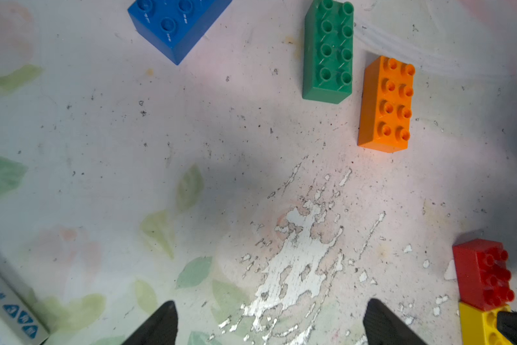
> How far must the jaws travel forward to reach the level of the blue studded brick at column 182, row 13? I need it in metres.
0.100 m
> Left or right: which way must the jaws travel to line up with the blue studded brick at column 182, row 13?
left
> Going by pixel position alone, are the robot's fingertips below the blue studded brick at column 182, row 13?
yes
